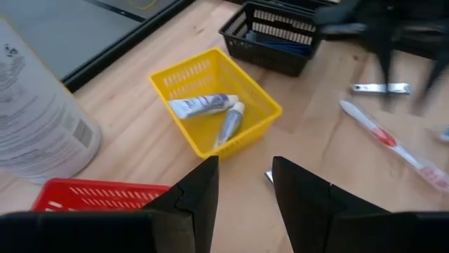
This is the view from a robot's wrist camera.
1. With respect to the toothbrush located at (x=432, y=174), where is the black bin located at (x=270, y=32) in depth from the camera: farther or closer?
farther
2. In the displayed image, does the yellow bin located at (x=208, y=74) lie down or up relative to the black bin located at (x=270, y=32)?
down
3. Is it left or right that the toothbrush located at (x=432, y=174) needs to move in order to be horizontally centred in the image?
left
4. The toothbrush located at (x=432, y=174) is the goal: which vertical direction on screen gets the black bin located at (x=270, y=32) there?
down
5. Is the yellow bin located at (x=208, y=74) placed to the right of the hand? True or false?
false
